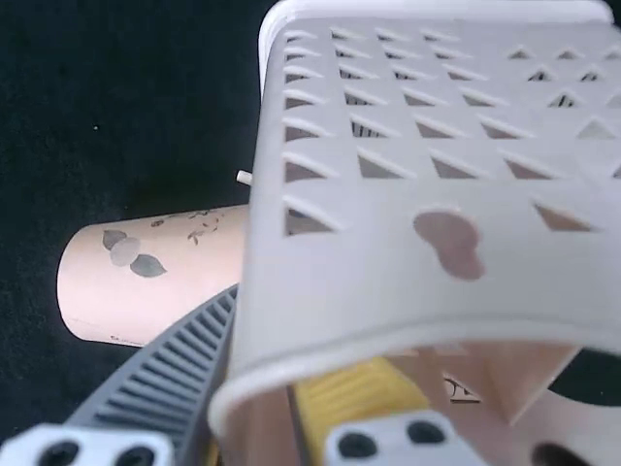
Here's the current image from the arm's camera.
When point (x=184, y=336) and point (x=104, y=53) are compared by camera distance, the farther is point (x=104, y=53).
Point (x=42, y=37) is at a depth of 0.211 m.
In this image, the depth of point (x=73, y=100) is roughly 0.216 m.
The estimated depth of point (x=82, y=442) from the camera is 0.069 m.
The camera depth at point (x=118, y=38) is 0.212 m.
The camera is separated from point (x=23, y=363) by 0.249 m.
Measured point to point, point (x=42, y=37) and point (x=104, y=53) are 0.031 m apart.
